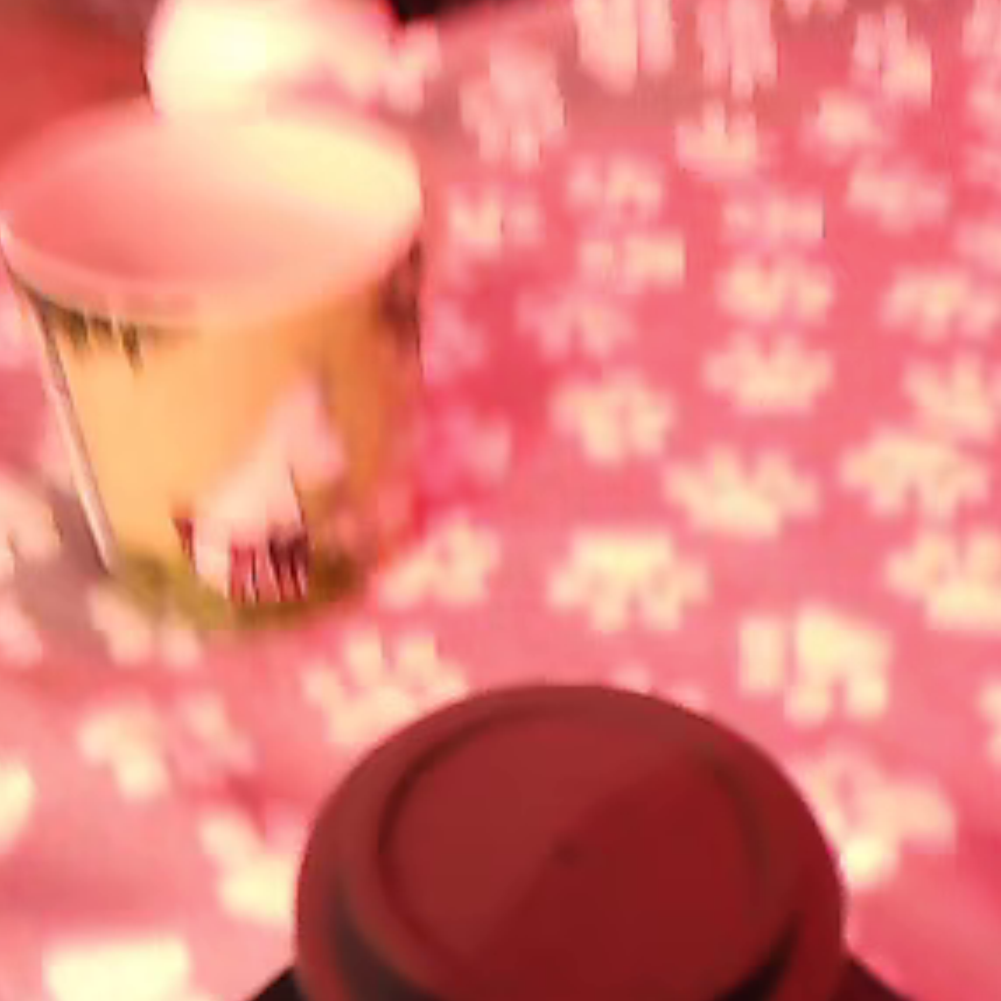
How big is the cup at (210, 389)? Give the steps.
Physical size ≈ 10.8 cm
Edge pixels: (210, 117), (210, 621)
Size in pixels = 621 − 117 = 504 px
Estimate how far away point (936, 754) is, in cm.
30.1
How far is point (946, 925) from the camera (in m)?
0.27
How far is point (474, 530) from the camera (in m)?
0.35
